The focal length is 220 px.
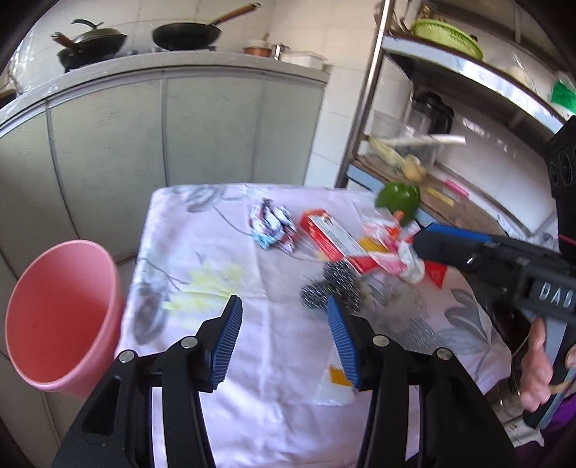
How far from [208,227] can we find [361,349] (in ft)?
0.928

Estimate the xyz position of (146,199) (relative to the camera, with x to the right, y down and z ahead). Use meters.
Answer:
(-0.509, -0.164, 0.684)

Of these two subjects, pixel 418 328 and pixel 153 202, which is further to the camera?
pixel 153 202

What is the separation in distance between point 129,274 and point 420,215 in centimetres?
100.9

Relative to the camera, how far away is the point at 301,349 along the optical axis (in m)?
0.200

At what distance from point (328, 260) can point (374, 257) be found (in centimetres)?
6.4

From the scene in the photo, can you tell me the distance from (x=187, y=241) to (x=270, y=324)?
0.161 metres

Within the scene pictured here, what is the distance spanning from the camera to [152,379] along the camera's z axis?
0.060m

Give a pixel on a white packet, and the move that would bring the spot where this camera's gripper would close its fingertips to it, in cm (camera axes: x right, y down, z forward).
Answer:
(335,385), offset (4.4, 9.1, 3.7)

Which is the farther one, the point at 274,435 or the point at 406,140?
the point at 406,140

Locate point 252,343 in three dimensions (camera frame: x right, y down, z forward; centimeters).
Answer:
(-3.3, 9.5, 19.7)

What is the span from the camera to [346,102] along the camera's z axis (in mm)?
871

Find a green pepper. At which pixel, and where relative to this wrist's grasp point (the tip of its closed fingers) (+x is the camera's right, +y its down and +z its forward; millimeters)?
(398, 197), offset (212, -123, 248)

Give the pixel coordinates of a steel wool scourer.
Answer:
(331, 288)

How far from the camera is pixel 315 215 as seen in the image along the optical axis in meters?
0.339

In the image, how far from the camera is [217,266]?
10.31 inches

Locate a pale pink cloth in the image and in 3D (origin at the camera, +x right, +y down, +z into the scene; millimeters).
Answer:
[251,360], at (-32, 106, 183)

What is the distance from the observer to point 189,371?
0.203ft

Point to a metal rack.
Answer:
[476,71]

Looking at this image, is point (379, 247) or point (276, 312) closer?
point (276, 312)

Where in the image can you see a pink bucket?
(61, 317)

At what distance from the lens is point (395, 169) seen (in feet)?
1.833

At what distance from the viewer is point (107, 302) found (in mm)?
287
